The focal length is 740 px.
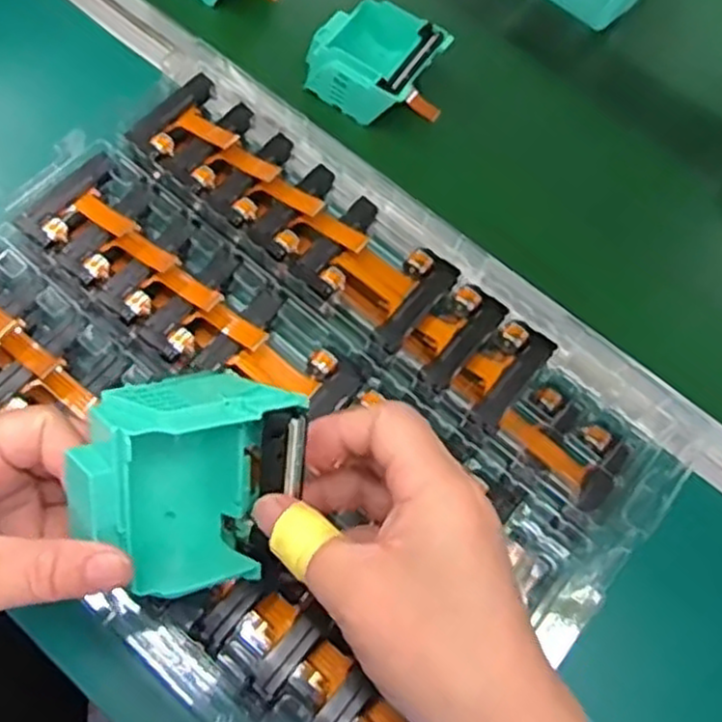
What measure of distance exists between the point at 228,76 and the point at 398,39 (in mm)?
143

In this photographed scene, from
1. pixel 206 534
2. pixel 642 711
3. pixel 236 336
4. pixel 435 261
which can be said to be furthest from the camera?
pixel 642 711

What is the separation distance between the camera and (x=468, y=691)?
22.3 centimetres

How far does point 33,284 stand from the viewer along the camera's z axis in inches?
14.99

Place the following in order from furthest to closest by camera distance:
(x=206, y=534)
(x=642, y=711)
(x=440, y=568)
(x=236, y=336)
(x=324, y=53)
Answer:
(x=642, y=711) → (x=324, y=53) → (x=236, y=336) → (x=206, y=534) → (x=440, y=568)

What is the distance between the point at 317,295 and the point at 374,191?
0.080 metres

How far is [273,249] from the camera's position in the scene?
41.4 cm

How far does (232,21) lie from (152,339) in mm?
312

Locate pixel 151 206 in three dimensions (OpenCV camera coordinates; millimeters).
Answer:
(-121, -89, 412)

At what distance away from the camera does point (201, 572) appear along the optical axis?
270 mm

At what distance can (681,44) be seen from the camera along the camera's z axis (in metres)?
0.613

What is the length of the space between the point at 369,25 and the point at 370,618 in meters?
0.432

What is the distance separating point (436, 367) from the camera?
397 mm

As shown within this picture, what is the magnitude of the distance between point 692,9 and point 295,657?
1.946 feet

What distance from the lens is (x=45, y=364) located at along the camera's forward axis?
36.5 cm

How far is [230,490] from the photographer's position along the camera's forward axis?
0.936ft

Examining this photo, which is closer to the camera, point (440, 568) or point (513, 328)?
point (440, 568)

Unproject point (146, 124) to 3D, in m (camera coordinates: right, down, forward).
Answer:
(-0.131, -0.144, 0.434)

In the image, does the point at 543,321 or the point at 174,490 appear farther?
the point at 543,321

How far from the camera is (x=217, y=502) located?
0.289m

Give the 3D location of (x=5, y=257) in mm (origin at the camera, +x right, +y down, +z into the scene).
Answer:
(-197, -57, 390)

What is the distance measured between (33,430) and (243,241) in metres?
0.187
